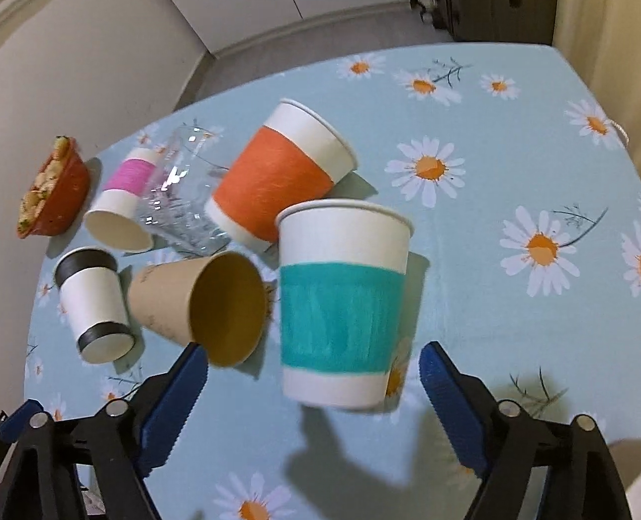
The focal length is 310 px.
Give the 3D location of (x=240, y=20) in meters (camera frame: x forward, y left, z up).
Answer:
(1.070, 0.361, 1.134)

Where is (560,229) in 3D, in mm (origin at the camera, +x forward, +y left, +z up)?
(161, -165, 22)

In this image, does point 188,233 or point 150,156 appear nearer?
point 188,233

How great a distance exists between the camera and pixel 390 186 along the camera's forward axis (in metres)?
0.213

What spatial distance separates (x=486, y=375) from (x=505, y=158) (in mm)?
156

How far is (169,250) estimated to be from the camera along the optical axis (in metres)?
0.262

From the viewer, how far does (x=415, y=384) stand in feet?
0.529

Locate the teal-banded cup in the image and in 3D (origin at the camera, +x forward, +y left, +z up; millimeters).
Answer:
[340, 305], at (128, -8, -19)

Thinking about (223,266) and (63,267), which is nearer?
(223,266)

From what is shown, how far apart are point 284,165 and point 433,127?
132 millimetres

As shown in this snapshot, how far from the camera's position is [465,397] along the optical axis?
0.075 metres

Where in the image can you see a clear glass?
(181,201)

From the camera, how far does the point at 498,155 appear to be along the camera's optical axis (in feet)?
0.637

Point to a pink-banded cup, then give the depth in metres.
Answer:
[124,196], 0.227 metres

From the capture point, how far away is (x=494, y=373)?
0.148m

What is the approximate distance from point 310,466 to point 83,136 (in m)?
1.026

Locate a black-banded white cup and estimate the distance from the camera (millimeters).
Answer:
[94,305], 204 millimeters

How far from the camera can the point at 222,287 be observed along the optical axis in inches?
7.29

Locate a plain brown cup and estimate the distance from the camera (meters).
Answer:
(211,305), 0.182 meters

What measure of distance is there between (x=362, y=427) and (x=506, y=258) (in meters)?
0.138

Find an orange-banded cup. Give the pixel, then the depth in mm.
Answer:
[280, 181], 178 mm

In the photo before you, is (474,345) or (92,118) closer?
(474,345)

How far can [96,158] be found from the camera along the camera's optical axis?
1.352 feet
